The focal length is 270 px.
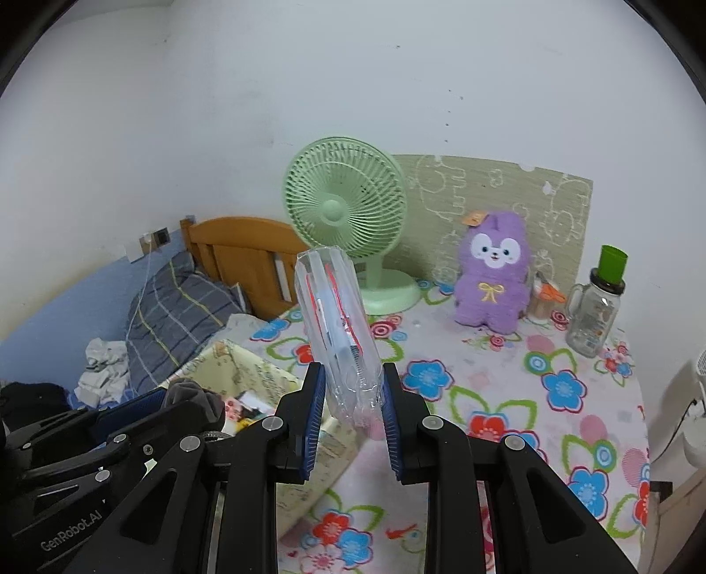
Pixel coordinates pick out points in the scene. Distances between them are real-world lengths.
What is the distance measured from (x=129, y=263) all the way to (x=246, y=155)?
803mm

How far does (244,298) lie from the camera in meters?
1.021

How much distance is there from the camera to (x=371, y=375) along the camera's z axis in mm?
116

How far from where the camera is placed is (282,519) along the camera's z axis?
17.5 centimetres

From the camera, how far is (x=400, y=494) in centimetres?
22.7

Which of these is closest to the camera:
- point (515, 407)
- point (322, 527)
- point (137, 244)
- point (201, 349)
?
point (322, 527)

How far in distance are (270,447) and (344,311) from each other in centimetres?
7.7

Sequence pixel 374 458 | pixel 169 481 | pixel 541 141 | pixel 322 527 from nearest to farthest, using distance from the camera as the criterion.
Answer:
pixel 169 481, pixel 322 527, pixel 374 458, pixel 541 141

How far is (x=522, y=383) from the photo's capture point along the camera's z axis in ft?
1.066

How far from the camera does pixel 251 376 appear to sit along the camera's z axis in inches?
12.14

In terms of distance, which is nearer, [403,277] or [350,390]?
[350,390]

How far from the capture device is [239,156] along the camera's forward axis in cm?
76.1

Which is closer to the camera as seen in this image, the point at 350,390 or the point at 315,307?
the point at 350,390

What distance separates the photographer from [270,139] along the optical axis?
66.2 cm

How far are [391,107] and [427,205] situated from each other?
0.752 ft

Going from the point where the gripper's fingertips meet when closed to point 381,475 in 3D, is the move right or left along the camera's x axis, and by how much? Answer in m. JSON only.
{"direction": "right", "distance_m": 0.032}

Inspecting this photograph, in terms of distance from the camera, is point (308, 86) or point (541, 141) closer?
point (541, 141)

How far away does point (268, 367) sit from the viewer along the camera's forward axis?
278 millimetres

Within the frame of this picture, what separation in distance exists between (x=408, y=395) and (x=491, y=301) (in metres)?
0.386

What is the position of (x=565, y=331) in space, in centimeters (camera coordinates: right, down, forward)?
(41.1, 5.5, 39.8)

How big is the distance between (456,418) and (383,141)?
540mm

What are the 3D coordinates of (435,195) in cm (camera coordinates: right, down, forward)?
(17.7, -22.2, 51.5)

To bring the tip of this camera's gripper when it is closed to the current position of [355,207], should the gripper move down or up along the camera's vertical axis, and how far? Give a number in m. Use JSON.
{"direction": "up", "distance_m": 0.175}

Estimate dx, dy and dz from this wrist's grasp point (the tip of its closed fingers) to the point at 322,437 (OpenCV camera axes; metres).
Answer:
(-0.024, 0.074, 0.073)

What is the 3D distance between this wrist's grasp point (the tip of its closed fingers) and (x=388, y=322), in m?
0.369

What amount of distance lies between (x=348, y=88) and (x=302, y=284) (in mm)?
578

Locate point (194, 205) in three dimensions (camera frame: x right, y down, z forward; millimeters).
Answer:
(-730, -454, 1060)
